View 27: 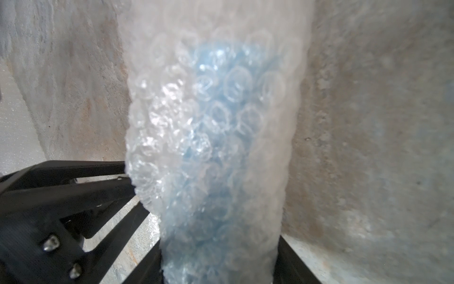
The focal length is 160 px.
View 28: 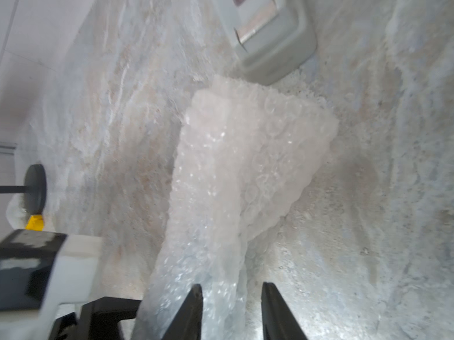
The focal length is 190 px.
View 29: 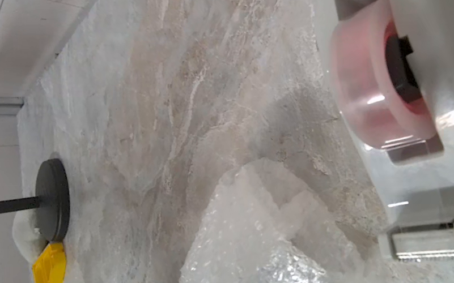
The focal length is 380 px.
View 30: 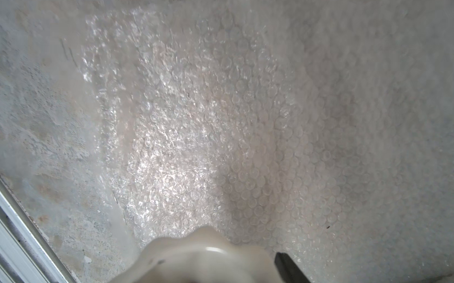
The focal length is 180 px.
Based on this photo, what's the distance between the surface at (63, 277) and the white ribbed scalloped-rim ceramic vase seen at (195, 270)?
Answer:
Roughly 8.5 inches.
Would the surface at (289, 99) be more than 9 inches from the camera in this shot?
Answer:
Nope.
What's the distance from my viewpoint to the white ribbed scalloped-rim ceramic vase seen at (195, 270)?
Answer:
Roughly 2.4 inches.
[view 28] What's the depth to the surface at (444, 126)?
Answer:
Roughly 4.0 inches.
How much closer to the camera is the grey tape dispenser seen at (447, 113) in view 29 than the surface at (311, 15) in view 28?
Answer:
0.9 inches.
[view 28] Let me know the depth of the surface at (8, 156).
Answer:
Roughly 26.9 inches.
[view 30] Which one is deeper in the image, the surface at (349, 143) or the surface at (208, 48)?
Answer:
The surface at (349, 143).
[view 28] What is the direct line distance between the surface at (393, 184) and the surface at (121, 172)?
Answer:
Roughly 11.7 inches.
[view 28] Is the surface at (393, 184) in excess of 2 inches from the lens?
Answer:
Yep.
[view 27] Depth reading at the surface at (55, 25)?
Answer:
Roughly 7.7 inches.
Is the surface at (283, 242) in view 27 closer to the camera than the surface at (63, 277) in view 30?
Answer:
Yep.
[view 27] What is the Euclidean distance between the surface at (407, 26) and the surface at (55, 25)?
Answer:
Roughly 12.8 inches.
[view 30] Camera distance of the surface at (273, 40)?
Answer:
Roughly 6.7 inches.
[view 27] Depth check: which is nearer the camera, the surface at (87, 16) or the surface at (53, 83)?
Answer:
The surface at (87, 16).
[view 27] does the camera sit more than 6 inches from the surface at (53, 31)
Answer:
Yep.
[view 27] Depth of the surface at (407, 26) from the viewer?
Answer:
Roughly 2.6 inches.
